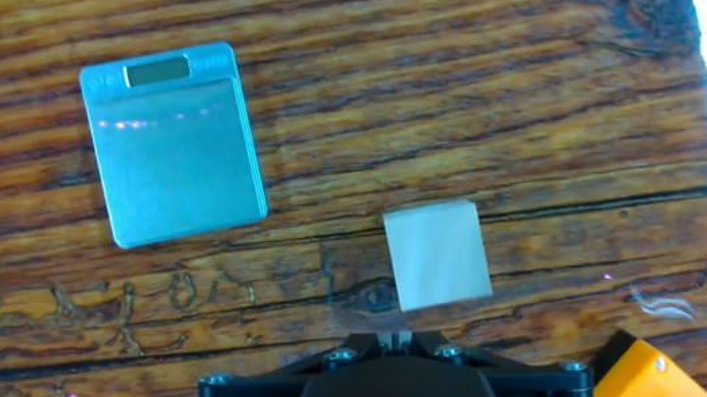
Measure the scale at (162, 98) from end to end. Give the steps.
True size ≈ 12.5 cm
Endpoints: (155, 55), (192, 233)
Apparent size = √((192 − 155)² + (233 − 55)²) = 182 px
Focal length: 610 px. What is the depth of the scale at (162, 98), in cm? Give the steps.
Depth = focal length × true size ÷ apparent size = 610 × 12.5 ÷ 182 = 41.9 cm
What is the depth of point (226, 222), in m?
0.421
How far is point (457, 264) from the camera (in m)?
0.382
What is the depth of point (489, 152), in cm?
44.1
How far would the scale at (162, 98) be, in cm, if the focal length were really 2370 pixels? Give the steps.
Depth = focal length × true size ÷ apparent size = 2370 × 12.5 ÷ 182 = 162.8 cm
